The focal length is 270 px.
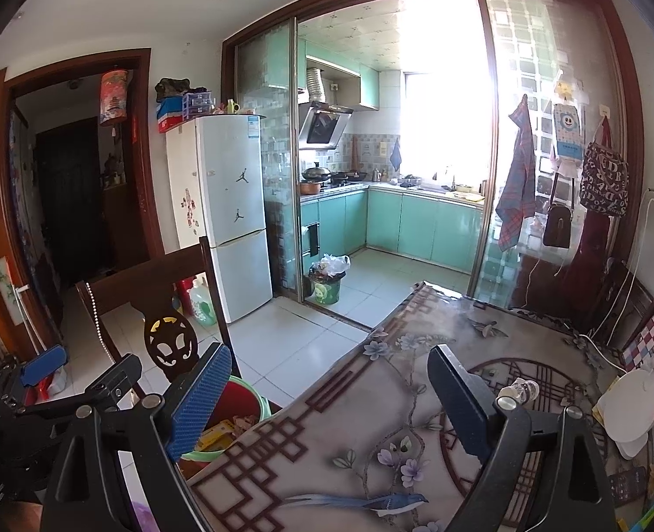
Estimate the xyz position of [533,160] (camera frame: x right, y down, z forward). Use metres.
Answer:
(0.860, -0.447, 0.815)

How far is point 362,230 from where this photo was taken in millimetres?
3104

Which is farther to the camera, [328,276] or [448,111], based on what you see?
[448,111]

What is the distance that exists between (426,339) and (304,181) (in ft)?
6.873

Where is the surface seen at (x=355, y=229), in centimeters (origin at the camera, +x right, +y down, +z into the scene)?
(31.9, -40.9, 298.2)

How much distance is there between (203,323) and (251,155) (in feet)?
4.151

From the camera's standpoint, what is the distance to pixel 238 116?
4.825 ft

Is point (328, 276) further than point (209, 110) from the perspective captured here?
Yes

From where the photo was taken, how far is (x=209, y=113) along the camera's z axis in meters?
1.382

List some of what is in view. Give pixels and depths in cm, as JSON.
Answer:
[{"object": "patterned tablecloth", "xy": [369, 413], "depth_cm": 43.1}]

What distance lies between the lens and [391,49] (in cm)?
202.4

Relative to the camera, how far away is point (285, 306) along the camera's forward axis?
82.53 inches

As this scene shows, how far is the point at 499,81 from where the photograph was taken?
0.802 m

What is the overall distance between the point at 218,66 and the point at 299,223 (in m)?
1.606

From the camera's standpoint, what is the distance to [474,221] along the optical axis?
2354 mm

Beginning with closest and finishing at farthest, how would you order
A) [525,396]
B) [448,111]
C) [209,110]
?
[525,396] → [209,110] → [448,111]

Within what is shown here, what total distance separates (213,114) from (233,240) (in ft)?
2.772

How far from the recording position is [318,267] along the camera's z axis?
208.2cm
